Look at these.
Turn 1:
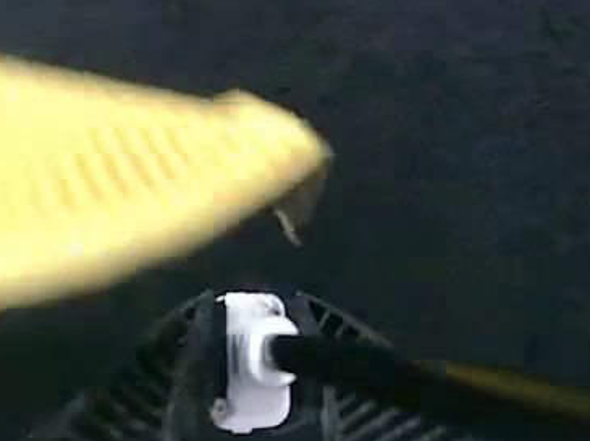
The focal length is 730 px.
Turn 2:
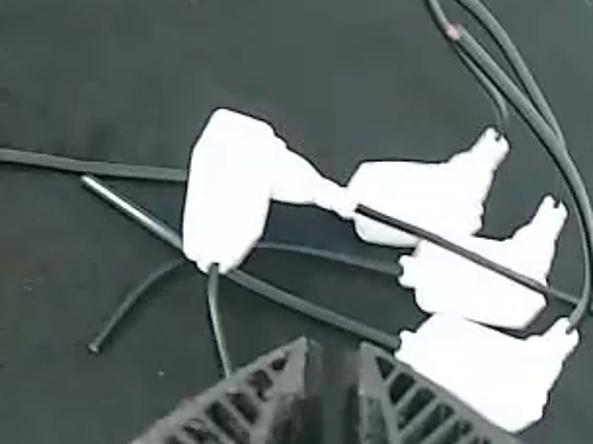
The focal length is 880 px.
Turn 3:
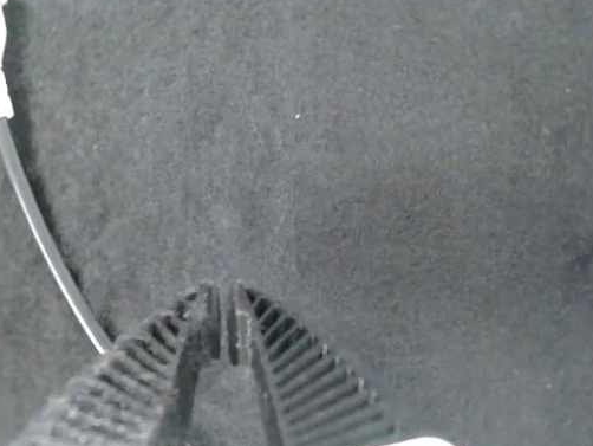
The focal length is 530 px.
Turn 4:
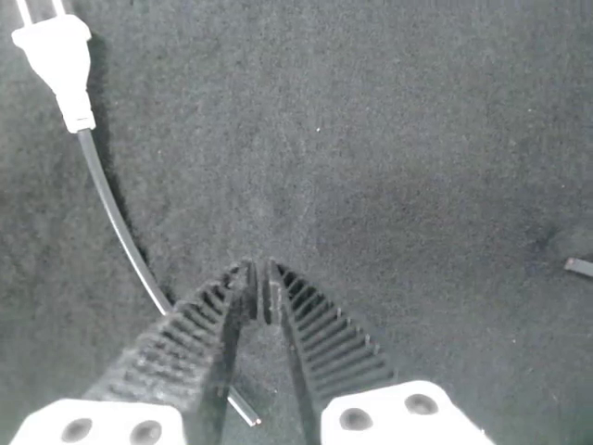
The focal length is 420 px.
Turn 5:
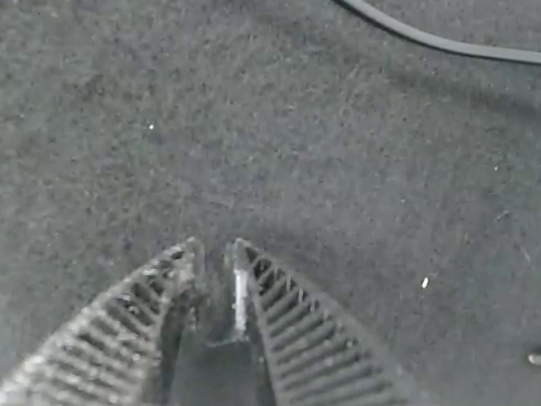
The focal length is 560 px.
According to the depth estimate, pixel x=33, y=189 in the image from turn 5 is 13.0 cm from the camera.
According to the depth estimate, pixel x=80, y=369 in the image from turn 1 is 18.2 cm from the camera.
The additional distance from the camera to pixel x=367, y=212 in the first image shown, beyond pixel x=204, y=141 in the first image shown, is 10.9 cm.
